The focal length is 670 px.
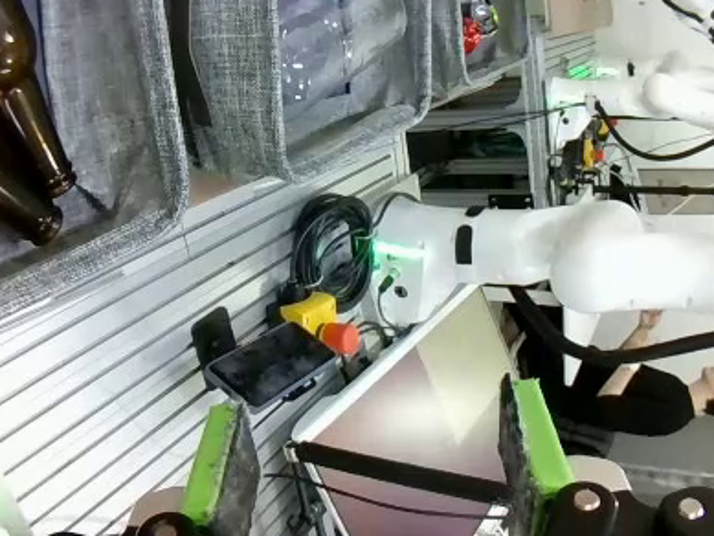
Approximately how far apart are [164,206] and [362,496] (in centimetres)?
59.6

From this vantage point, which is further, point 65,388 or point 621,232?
point 621,232

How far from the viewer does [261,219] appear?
31.26 inches

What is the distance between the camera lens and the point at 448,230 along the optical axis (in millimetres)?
942

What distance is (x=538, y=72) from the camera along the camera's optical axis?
1.799 m

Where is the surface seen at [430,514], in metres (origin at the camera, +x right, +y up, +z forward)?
(0.109, -0.369, 0.945)

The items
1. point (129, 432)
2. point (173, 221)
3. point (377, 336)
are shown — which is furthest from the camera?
point (377, 336)

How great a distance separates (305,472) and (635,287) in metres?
0.481

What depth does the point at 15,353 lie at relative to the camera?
50.7 cm

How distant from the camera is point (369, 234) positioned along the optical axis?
945 mm

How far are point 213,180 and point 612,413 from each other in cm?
242.3

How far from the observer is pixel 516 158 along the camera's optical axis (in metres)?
2.274

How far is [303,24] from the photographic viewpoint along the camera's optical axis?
58.3 centimetres

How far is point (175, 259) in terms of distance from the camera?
673 mm

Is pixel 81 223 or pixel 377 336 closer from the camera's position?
pixel 81 223

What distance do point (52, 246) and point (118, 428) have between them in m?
0.304

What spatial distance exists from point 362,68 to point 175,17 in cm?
27.6

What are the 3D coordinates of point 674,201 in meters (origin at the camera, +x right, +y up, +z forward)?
(1.324, 0.274, 2.553)

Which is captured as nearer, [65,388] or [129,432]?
[65,388]

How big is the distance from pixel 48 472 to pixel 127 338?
6.02 inches

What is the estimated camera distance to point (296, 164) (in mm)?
476

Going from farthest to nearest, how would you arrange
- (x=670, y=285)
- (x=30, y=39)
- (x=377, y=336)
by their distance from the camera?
(x=377, y=336), (x=670, y=285), (x=30, y=39)

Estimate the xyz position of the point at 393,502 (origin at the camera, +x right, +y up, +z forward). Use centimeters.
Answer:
(5.3, -33.8, 92.1)
